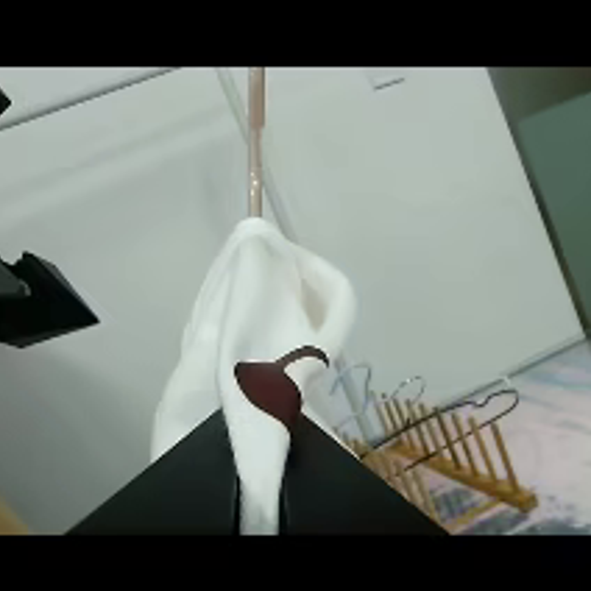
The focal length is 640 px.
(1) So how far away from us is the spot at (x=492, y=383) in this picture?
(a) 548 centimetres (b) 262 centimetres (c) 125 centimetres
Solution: (c) 125 centimetres
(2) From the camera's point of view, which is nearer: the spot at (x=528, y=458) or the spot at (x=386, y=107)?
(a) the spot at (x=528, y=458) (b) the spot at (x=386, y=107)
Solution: (a) the spot at (x=528, y=458)
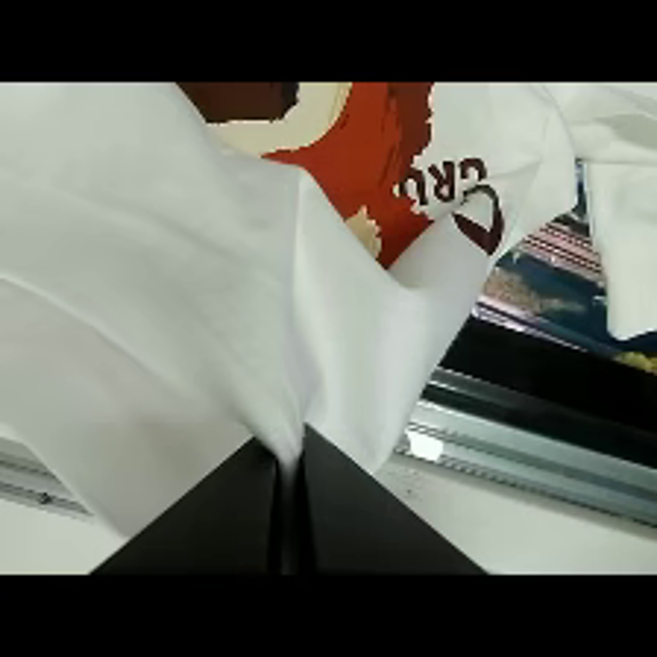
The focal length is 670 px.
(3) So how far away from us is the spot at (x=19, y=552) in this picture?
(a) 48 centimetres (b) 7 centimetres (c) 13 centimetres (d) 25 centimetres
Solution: (a) 48 centimetres
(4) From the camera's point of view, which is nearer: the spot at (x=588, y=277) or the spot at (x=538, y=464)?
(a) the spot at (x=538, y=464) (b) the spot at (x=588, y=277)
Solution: (b) the spot at (x=588, y=277)
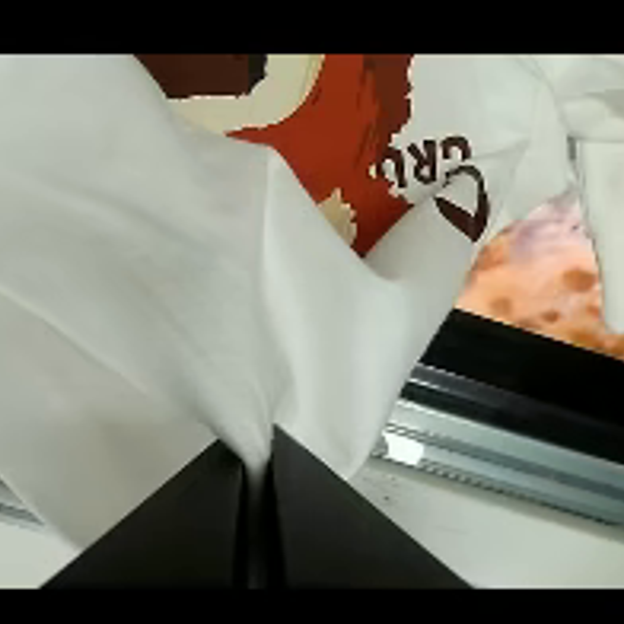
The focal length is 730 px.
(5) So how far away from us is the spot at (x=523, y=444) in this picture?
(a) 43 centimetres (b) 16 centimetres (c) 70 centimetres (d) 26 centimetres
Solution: (a) 43 centimetres
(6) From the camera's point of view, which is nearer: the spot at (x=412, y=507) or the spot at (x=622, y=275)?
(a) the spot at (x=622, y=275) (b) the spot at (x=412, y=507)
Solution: (a) the spot at (x=622, y=275)
